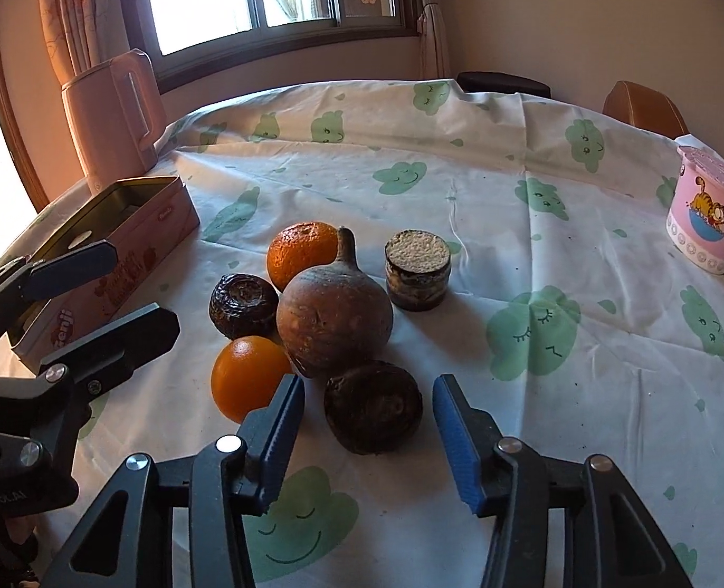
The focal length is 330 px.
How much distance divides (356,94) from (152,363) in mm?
347

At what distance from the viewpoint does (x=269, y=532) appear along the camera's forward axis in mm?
96

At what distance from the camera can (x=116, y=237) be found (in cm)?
18.3

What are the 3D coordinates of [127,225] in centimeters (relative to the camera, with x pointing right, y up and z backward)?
(-17.3, 5.1, -19.0)

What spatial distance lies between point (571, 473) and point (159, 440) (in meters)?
0.168

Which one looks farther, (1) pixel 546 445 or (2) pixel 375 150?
(2) pixel 375 150

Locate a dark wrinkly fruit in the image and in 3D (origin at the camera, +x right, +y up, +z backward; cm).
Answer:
(372, 406), at (0.4, -4.0, -11.0)

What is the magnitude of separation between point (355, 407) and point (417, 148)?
0.279 m

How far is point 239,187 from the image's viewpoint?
28.1 cm

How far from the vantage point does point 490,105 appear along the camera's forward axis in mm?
282

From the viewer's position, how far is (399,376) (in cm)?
11.5

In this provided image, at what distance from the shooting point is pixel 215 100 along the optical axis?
1051 millimetres

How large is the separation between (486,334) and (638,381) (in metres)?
0.090

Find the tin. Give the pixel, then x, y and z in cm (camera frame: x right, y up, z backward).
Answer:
[148,234], at (-16.6, 4.6, -20.9)

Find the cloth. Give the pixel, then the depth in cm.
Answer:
(467, 197), 23.6 cm

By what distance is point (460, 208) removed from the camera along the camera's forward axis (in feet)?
0.742

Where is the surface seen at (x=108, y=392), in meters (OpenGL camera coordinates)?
(-0.152, -0.058, -0.143)

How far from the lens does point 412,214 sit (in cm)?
22.5

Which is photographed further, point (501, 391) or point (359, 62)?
point (359, 62)

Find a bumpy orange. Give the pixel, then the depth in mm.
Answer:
[302, 252], 160 mm

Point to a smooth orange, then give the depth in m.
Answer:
(245, 376), 0.116 m

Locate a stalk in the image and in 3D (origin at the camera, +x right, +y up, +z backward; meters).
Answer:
(345, 247), at (-0.007, 0.020, -0.140)

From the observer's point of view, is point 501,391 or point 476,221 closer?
point 501,391
